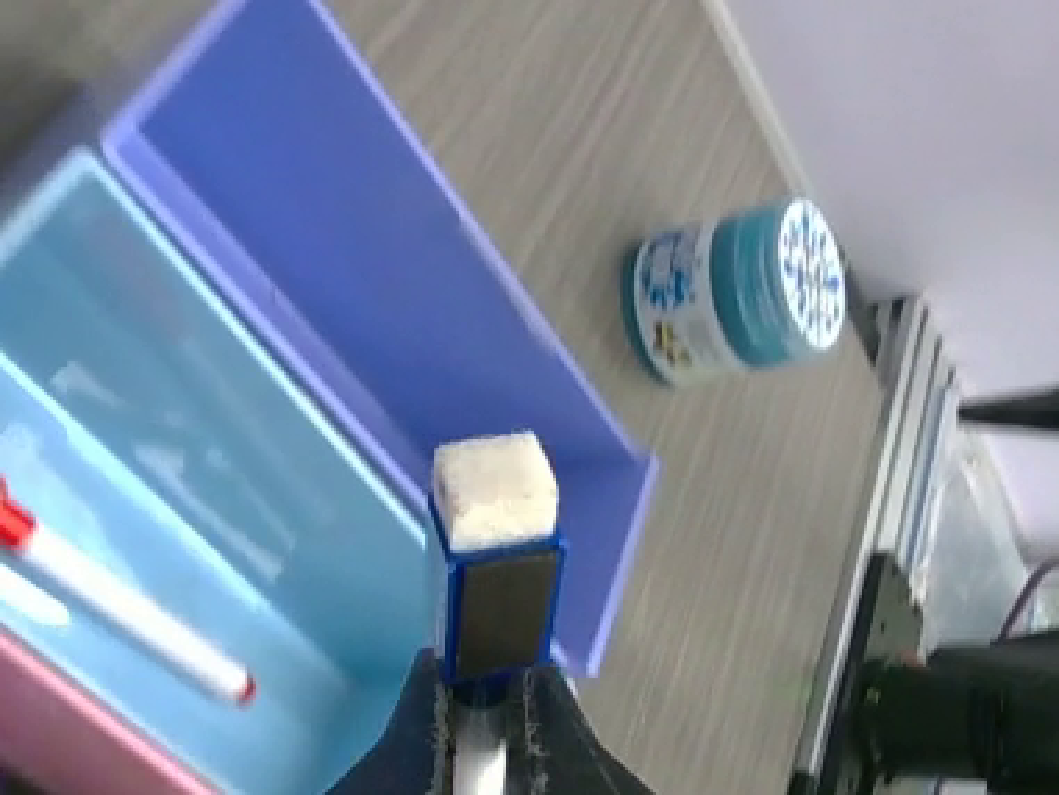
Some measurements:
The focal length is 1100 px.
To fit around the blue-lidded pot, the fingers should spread 5.8 centimeters.
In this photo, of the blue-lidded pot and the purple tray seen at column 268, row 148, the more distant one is the blue-lidded pot.
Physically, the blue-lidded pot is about 9.4 centimeters in length.
